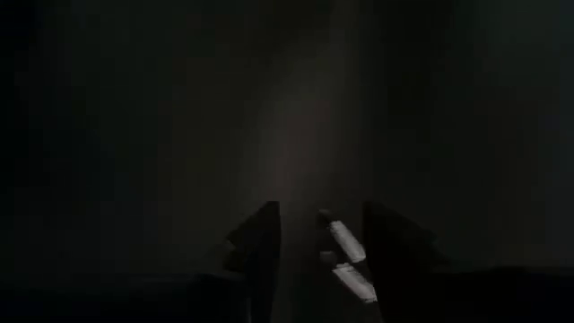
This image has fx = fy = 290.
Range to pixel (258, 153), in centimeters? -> Approx. 23.3 cm
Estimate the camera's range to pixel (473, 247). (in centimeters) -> Approx. 20.2 cm
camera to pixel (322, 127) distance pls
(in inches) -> Approx. 9.3 in
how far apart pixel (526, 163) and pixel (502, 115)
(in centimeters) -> Approx. 4.1 cm
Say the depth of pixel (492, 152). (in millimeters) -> Approx. 221 mm
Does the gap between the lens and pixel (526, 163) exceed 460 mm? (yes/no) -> No
